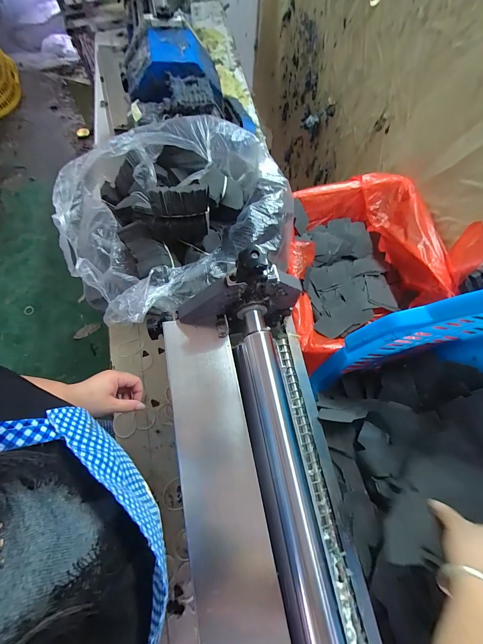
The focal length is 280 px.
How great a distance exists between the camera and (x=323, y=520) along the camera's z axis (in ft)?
1.245

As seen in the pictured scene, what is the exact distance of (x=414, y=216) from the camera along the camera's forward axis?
56.1 centimetres

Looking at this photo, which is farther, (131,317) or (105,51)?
(105,51)

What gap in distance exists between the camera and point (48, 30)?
1.480 m

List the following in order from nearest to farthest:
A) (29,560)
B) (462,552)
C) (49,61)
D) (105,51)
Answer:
(29,560)
(462,552)
(105,51)
(49,61)

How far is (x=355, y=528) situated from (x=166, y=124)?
0.783 metres

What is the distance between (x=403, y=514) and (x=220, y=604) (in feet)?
1.100

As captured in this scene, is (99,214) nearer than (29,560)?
No

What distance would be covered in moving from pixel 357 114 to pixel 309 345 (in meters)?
0.655

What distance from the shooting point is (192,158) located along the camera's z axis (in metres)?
0.605

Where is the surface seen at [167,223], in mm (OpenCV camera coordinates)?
(-126, -168, 477)

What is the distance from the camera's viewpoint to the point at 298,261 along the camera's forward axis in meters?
0.589

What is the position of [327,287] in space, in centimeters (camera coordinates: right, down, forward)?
(20.4, -8.2, 66.4)

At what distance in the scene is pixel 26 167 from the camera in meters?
1.518

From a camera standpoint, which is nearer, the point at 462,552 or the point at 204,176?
the point at 462,552

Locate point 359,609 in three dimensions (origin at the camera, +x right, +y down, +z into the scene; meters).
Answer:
(0.149, 0.365, 0.355)

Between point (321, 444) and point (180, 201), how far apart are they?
17.66 inches

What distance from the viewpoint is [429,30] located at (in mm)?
494

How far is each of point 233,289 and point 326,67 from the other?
79.2 cm

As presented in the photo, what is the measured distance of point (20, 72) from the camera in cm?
154.3

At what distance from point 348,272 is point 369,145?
33.7 cm

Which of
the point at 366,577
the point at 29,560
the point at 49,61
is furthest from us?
the point at 49,61

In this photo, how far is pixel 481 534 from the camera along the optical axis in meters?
0.289
